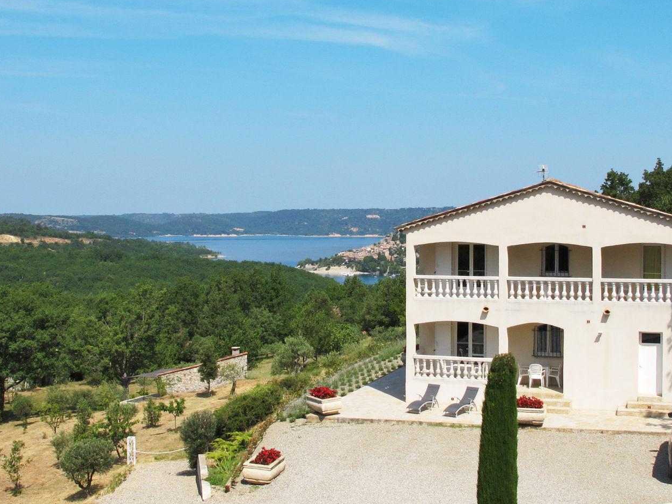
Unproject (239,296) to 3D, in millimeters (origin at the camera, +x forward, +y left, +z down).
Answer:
(73975, 9222, 4272)

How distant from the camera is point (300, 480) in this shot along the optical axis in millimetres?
16877

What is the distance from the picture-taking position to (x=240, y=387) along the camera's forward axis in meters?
39.6

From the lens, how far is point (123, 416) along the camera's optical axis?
2781 centimetres

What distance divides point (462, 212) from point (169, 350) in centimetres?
4002

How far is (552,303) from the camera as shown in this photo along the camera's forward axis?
70.6ft

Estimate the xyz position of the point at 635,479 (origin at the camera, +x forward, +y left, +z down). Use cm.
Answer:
(1543, -610, 462)

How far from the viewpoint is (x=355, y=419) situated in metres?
21.4

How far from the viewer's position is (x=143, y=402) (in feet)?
124

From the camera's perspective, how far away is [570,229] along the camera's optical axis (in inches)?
844

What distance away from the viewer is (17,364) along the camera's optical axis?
168ft

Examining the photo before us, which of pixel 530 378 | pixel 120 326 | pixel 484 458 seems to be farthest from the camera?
pixel 120 326

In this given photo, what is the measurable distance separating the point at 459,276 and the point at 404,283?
1868 inches

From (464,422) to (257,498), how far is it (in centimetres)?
680

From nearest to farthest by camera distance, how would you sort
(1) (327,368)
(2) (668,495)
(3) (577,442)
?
1. (2) (668,495)
2. (3) (577,442)
3. (1) (327,368)

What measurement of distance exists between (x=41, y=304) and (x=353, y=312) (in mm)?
27113

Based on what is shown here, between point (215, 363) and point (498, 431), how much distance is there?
32.6m

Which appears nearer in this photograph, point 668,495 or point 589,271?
point 668,495

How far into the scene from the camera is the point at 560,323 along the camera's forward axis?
21.4 metres

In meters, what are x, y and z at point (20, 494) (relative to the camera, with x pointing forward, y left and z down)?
(24.38, 9.71, 7.46)

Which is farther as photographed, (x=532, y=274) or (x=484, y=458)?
(x=532, y=274)

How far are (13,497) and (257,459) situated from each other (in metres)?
11.1

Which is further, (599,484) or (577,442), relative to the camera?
(577,442)
